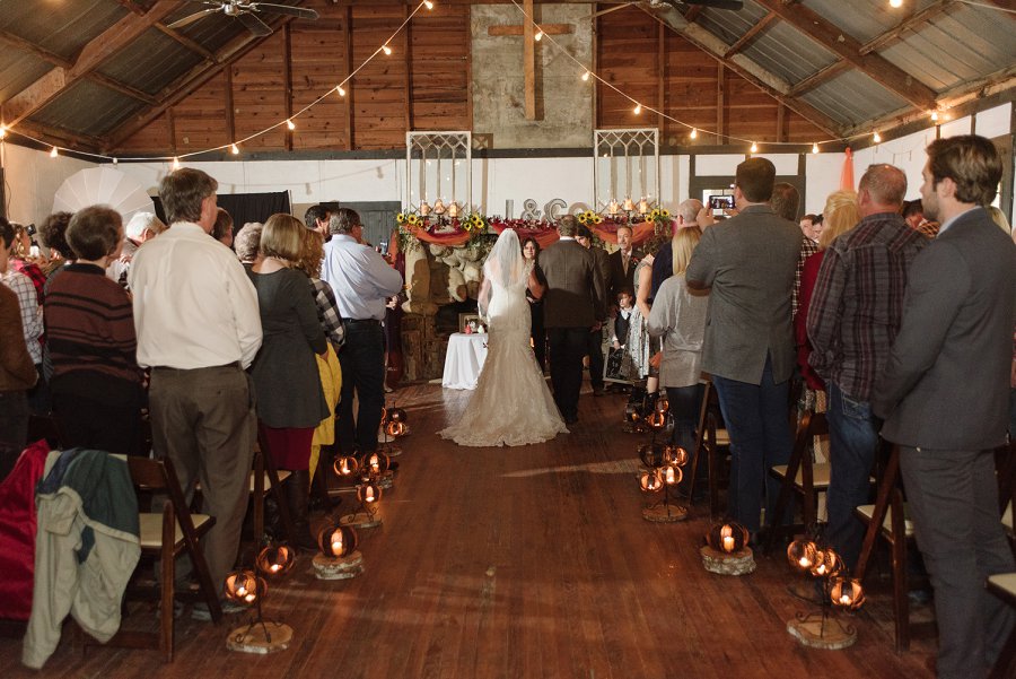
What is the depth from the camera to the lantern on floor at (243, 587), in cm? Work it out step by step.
Edge pixels: (223, 587), (267, 587)
Actual span across the line of sight ~ 14.6 cm
Span in pixels = 267 - 223 = 44 px
Focal length ~ 880 px
Depth = focal length * actual span / span in pixels = 880 * 14.6 / 44 = 292.0 cm
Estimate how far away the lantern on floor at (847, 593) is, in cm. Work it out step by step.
Edge pixels: (829, 595), (865, 595)
Actual span across the line of sight ~ 11.6 cm
Span in pixels = 865 - 829 = 36 px
Depth = focal length * actual span / span in pixels = 880 * 11.6 / 36 = 283.6 cm
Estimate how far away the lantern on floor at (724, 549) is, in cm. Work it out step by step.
Edge pixels: (699, 550), (753, 550)
Actual span across the line of sight ~ 21.9 cm
Span in pixels = 753 - 699 = 54 px
Depth = focal length * actual span / span in pixels = 880 * 21.9 / 54 = 356.9 cm
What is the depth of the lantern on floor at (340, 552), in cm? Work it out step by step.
Edge pixels: (338, 523), (338, 580)
Actual span across the line of sight ~ 23.4 cm
Span in pixels = 580 - 523 = 57 px
Depth = focal length * actual span / span in pixels = 880 * 23.4 / 57 = 361.3 cm
